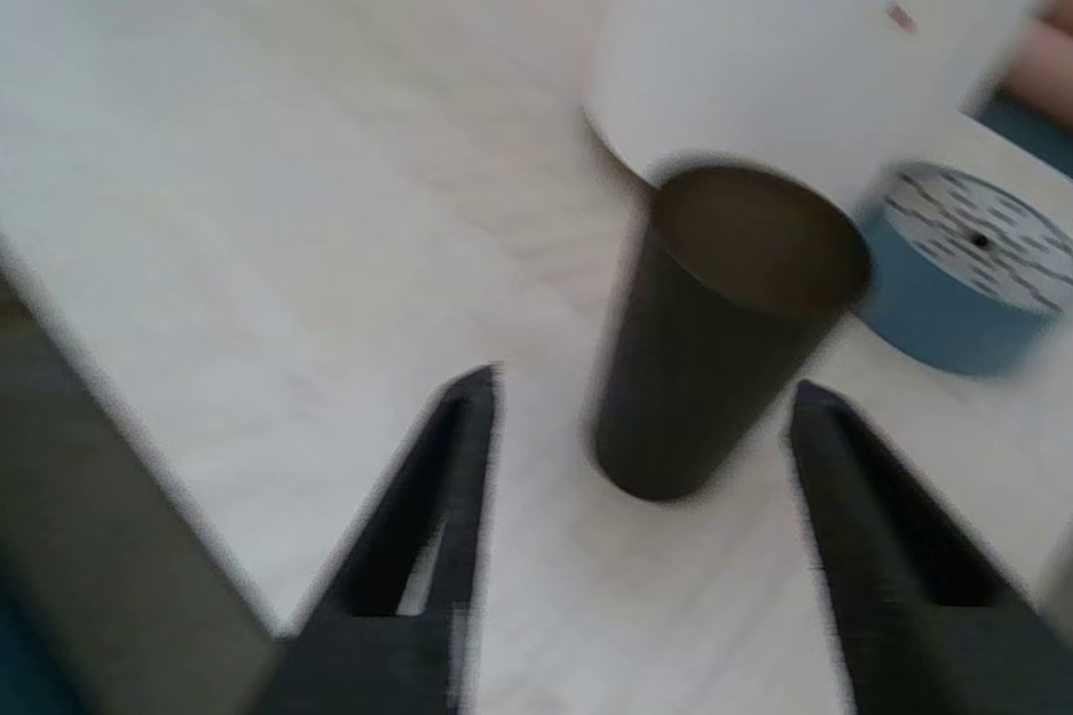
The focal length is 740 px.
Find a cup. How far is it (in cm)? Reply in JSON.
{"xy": [710, 331], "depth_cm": 23.0}
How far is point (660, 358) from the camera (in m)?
0.25
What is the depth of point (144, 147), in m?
0.41
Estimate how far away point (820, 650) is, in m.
0.29
